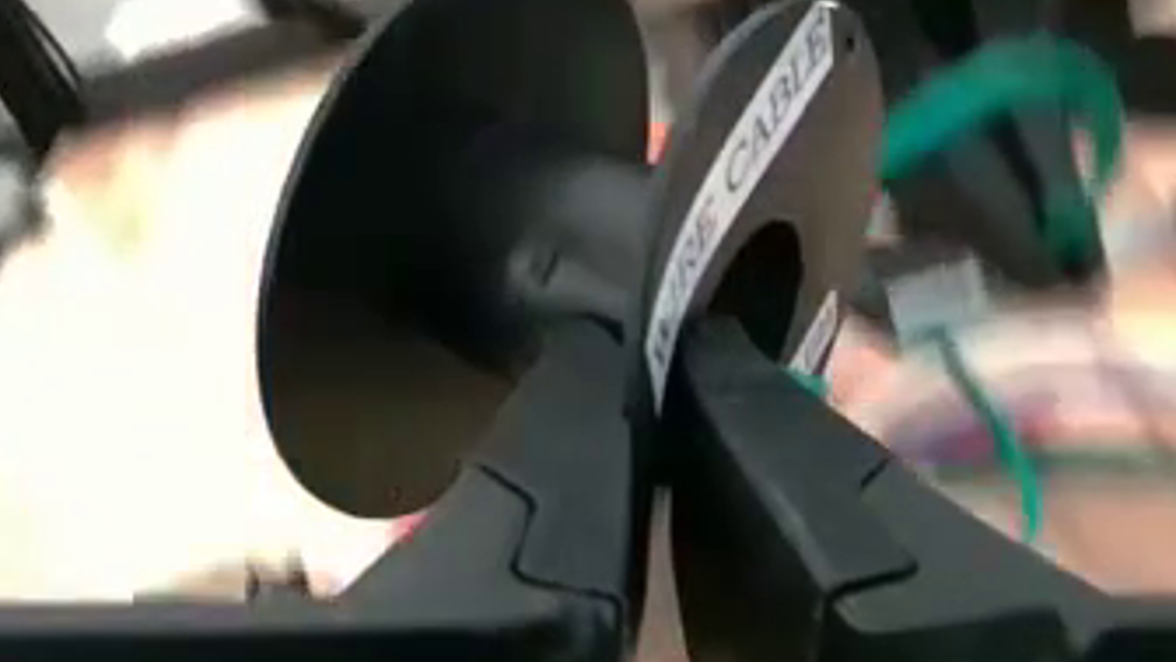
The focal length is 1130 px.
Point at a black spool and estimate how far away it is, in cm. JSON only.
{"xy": [481, 222], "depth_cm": 12.6}
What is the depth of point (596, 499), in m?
0.069
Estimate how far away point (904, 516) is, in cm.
6.7
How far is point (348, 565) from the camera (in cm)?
42.7
